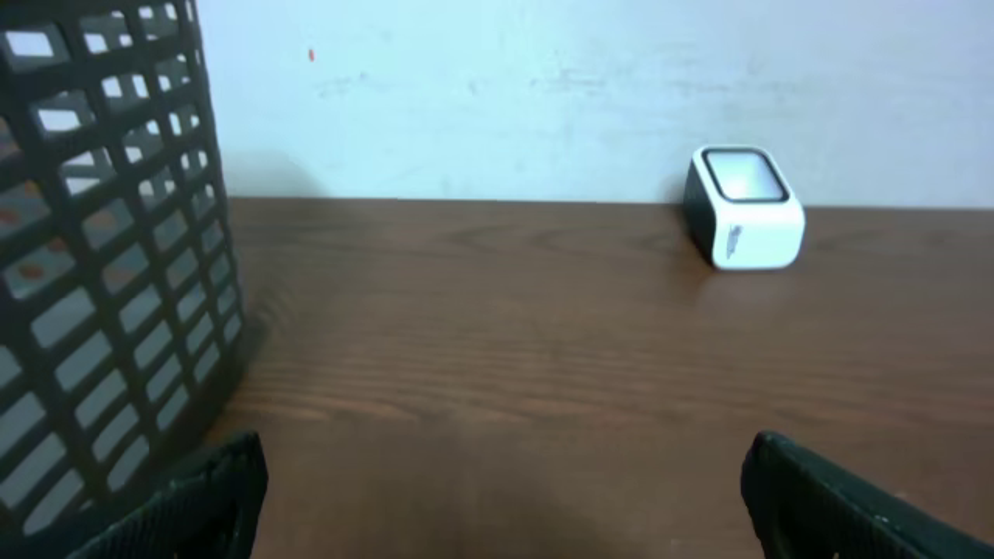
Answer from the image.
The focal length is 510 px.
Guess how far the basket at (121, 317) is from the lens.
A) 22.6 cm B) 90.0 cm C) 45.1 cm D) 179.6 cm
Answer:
A) 22.6 cm
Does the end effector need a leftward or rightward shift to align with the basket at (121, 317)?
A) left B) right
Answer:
A) left
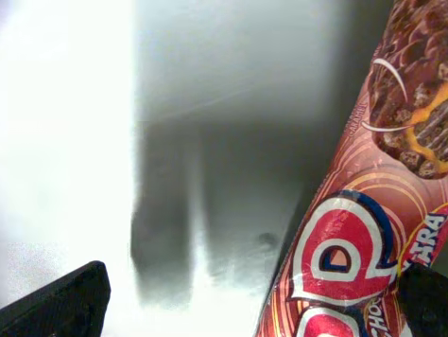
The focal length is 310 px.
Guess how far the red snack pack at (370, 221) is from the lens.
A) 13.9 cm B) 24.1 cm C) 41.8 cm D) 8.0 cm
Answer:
D) 8.0 cm
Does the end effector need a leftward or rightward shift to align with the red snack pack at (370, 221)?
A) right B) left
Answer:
A) right
